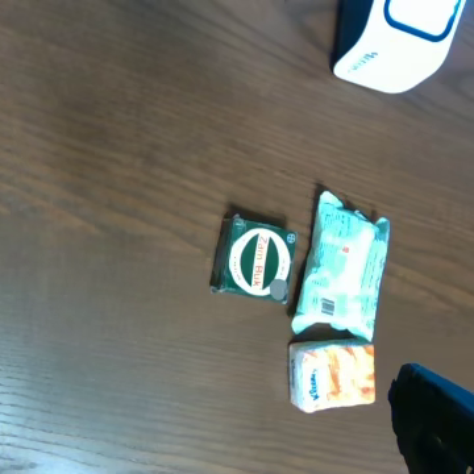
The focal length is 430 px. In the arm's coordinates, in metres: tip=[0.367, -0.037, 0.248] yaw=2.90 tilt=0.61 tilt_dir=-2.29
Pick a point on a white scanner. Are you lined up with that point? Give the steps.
White scanner: pixel (394, 32)
Going straight down, the gripper lands at: (80, 304)
Gap right in the image: about 0.246 m
Gap up in the image: about 0.233 m
Image right, in the arm's axes = (cos(yaw), sin(yaw)) = (cos(2.90), sin(2.90)) = (-0.971, 0.239)
Image up, in the arm's axes = (-sin(yaw), cos(yaw)) = (-0.239, -0.971)
Move = gap right * image right + gap up * image up = 0.246 * (-0.971, 0.239) + 0.233 * (-0.239, -0.971) = (-0.295, -0.167) m
Goal = tip + move = (0.367, -0.037) + (-0.295, -0.167) = (0.072, -0.204) m
Distance to move = sqrt((-0.295)^2 + (-0.167)^2) = 0.339 m
Lined up (within 0.02 m)? 0.339 >= 0.02, so no
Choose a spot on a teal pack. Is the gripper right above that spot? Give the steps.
Teal pack: pixel (346, 257)
Going straight down, the gripper lands at: (80, 304)
Gap right in the image: about 0.224 m
Gap up in the image: about 0.042 m
Image right, in the arm's axes = (cos(yaw), sin(yaw)) = (cos(2.90), sin(2.90)) = (-0.971, 0.239)
Image up, in the arm's axes = (-sin(yaw), cos(yaw)) = (-0.239, -0.971)
Move = gap right * image right + gap up * image up = 0.224 * (-0.971, 0.239) + 0.042 * (-0.239, -0.971) = (-0.228, 0.013) m
Goal = tip + move = (0.367, -0.037) + (-0.228, 0.013) = (0.139, -0.024) m
Distance to move = sqrt((-0.228)^2 + 0.013^2) = 0.228 m
Lined up (within 0.02 m)? 0.228 >= 0.02, so no
